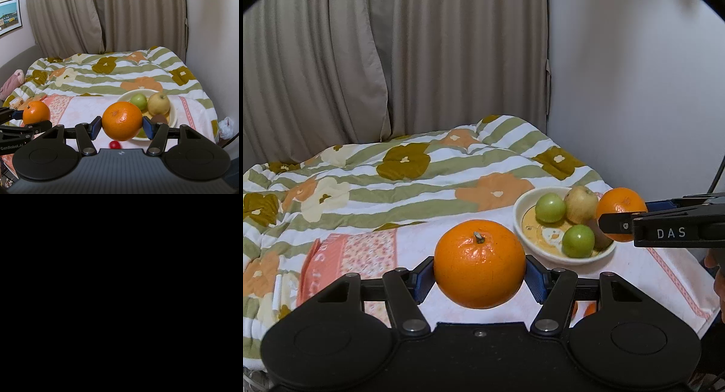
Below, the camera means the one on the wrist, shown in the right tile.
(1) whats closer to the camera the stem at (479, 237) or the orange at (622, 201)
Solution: The stem sits closer.
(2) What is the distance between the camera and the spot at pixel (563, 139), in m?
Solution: Looks like 1.312 meters.
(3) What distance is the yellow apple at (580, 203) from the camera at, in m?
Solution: The depth is 0.368 meters.
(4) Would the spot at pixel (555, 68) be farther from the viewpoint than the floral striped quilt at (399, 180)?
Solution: yep
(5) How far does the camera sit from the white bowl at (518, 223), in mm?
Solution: The camera is 378 millimeters from the white bowl at (518, 223).
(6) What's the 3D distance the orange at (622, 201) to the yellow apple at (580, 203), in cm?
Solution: approx 19.1 centimeters
